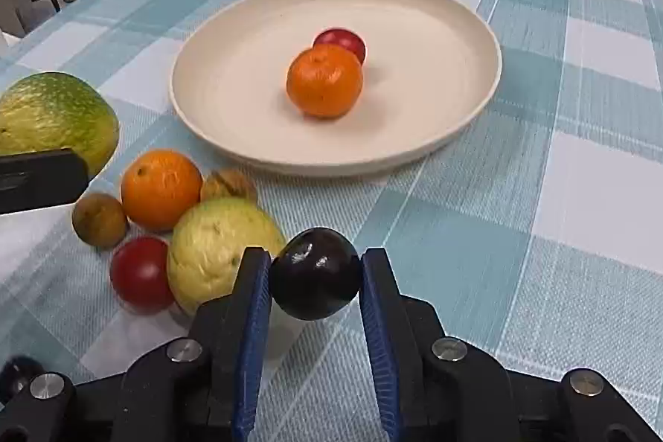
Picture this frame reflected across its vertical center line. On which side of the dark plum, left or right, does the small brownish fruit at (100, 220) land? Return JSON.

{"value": "right"}

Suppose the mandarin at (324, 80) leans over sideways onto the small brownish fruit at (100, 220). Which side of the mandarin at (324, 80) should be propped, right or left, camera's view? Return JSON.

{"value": "left"}

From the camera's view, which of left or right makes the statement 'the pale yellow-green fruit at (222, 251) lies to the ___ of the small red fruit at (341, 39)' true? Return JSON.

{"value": "left"}

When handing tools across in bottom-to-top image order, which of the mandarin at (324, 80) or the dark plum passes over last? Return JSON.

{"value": "the mandarin"}

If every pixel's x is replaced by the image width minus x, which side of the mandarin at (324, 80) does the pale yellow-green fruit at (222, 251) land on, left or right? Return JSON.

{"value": "right"}

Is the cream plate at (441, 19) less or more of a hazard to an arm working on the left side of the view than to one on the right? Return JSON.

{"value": "less"}

